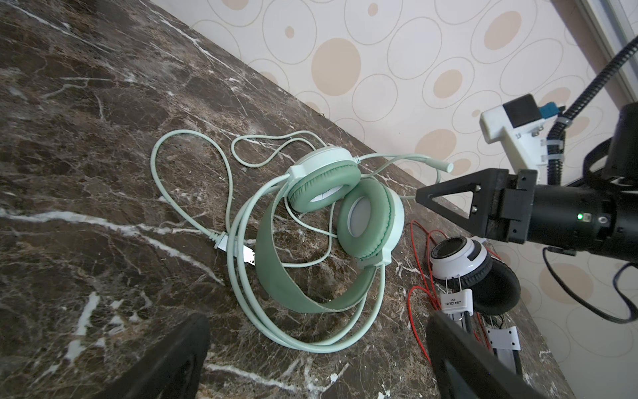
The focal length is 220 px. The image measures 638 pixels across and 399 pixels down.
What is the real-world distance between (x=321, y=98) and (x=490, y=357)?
20.60 inches

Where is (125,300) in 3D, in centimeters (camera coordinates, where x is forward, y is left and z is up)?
(16.9, 14.5, -7.2)

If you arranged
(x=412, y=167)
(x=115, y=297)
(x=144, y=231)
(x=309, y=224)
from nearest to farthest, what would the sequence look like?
1. (x=115, y=297)
2. (x=144, y=231)
3. (x=309, y=224)
4. (x=412, y=167)

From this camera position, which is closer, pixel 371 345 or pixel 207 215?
pixel 207 215

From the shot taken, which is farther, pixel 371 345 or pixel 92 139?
pixel 371 345

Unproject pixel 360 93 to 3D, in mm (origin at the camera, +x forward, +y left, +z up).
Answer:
(512, -100, 226)

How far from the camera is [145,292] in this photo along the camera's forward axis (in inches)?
7.02

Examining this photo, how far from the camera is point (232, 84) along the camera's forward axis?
396mm

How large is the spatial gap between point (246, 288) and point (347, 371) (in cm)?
14.4

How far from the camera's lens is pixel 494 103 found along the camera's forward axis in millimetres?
518

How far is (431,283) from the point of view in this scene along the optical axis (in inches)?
16.03

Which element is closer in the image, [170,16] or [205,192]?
[205,192]

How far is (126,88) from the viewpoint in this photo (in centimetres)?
26.9

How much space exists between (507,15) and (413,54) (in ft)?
0.53

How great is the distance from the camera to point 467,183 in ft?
0.80

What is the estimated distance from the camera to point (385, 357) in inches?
10.71

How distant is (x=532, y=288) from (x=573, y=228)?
673 millimetres

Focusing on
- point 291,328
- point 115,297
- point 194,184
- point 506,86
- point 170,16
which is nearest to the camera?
point 115,297

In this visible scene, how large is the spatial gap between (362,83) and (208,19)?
0.32 metres

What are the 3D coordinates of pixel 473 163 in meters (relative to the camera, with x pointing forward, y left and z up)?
(0.638, -0.450, 0.098)

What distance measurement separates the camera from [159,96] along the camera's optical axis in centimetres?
29.2

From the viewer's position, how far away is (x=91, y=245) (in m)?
0.17

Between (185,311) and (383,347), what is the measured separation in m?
0.23
